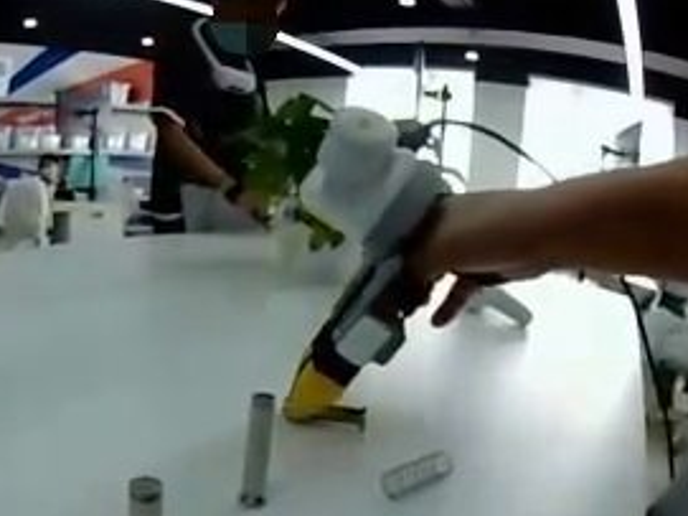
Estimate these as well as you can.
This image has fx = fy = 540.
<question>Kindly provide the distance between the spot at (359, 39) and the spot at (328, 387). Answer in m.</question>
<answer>6.199 meters</answer>
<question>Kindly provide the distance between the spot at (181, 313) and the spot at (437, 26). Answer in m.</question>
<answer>5.285 meters</answer>
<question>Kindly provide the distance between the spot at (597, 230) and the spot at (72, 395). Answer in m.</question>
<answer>0.369 meters</answer>
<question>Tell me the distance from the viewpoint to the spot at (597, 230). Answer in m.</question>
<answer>0.278 meters</answer>
